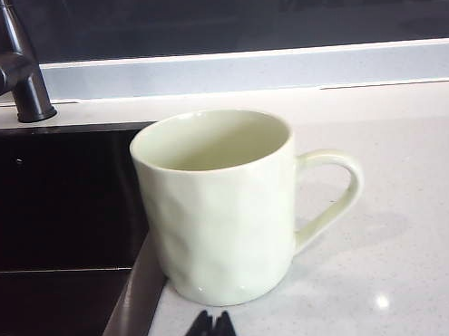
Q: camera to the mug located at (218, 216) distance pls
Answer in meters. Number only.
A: 0.205
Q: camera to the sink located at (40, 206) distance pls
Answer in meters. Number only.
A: 0.513
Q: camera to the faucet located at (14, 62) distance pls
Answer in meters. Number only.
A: 0.499
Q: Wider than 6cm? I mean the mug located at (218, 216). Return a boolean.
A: true
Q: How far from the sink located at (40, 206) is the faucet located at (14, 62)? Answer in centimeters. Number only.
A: 17.8
